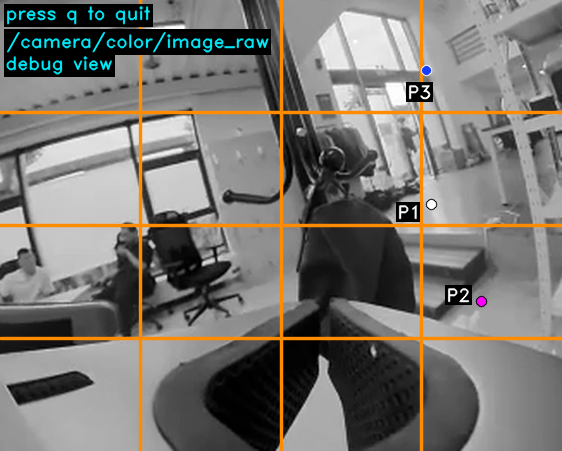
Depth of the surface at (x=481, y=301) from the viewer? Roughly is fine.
1.4 m.

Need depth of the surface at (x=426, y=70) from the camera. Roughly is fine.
4.9 m.

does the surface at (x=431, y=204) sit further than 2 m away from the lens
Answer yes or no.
Yes.

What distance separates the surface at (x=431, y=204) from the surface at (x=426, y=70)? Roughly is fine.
4.2 m.

